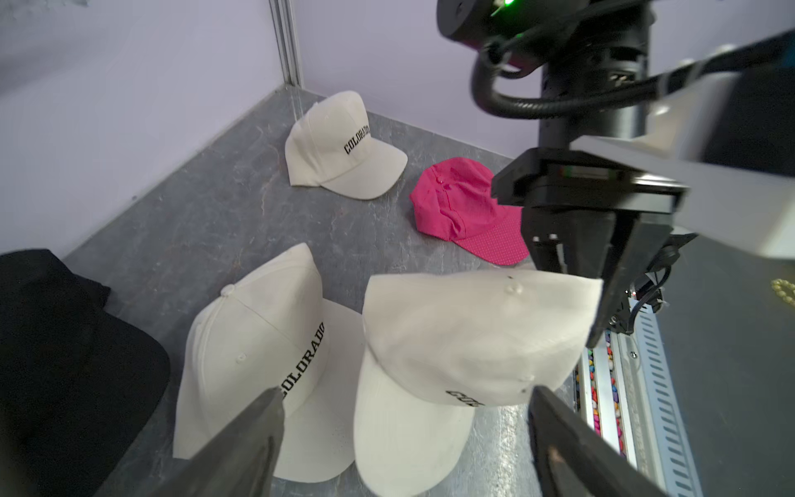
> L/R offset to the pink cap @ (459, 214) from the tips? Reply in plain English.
Roughly 10 cm right.
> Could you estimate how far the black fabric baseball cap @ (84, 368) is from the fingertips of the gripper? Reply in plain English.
Something like 38 cm.
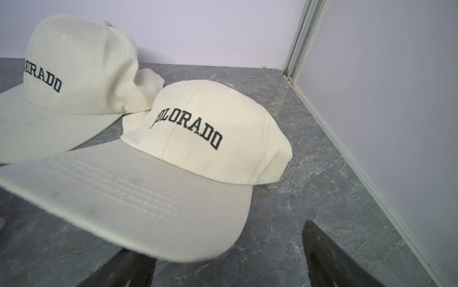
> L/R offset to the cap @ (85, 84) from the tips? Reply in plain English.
Roughly 20 cm left.
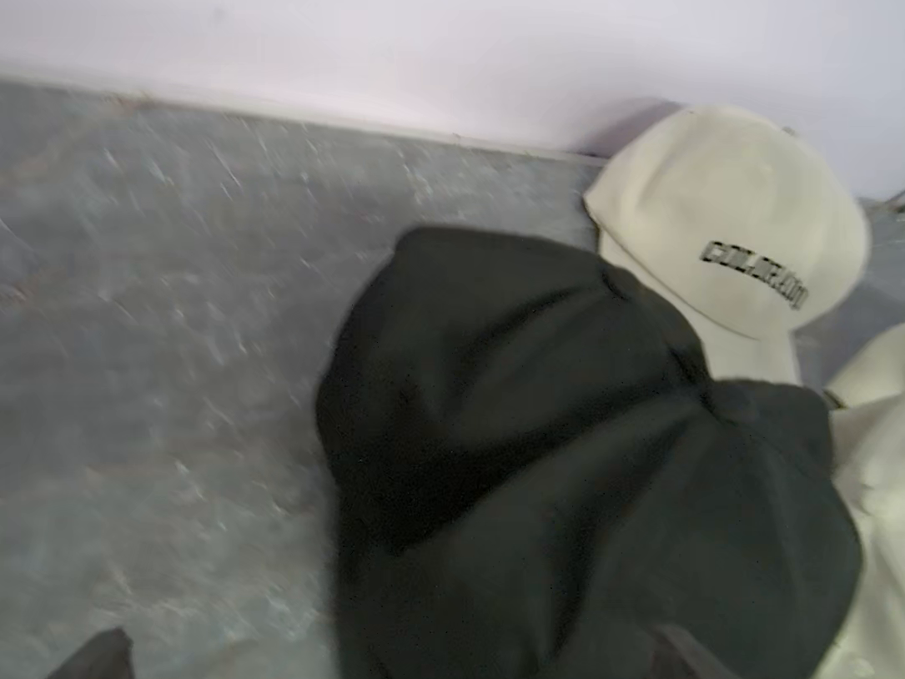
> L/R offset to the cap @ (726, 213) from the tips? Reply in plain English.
Roughly 24 cm right.
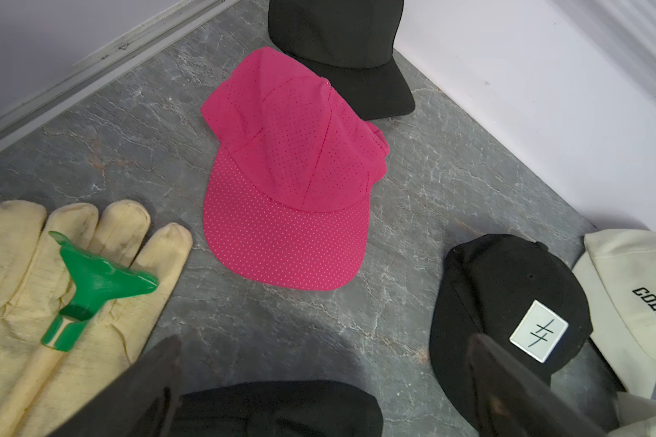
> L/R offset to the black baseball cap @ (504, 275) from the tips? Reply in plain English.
Roughly 20 cm right.
